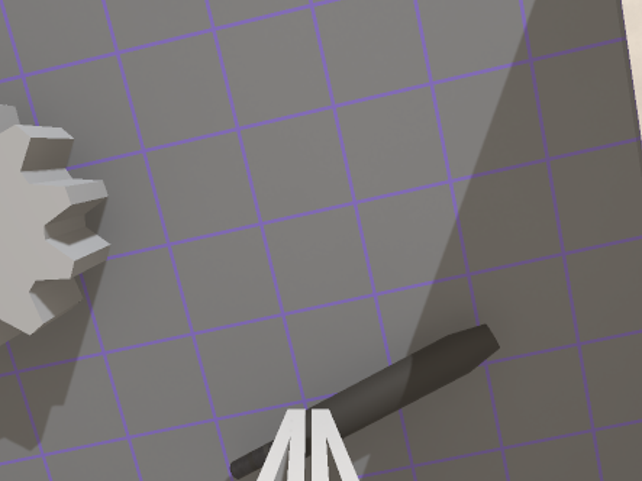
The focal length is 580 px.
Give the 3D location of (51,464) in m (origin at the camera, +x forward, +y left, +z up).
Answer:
(0.115, 0.054, -0.045)

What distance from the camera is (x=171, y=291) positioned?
4.28 inches

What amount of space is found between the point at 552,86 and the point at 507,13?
15 millimetres

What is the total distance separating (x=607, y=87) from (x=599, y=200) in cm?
2.0

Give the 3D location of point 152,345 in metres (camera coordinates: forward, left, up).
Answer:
(0.110, 0.032, -0.020)

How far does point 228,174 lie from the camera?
10.5 cm

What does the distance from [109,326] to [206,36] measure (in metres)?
0.057

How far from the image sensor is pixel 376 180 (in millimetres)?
105

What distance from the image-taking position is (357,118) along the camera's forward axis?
103mm

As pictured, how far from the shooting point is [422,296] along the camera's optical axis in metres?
0.109

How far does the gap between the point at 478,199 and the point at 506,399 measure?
1.54 inches

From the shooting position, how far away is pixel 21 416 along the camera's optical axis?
11.3cm

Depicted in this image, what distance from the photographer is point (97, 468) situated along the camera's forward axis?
0.115m

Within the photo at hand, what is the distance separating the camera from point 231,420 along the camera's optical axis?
0.370 feet

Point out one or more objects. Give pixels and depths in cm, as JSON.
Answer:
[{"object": "plug", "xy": [392, 389], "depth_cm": 10.4}]
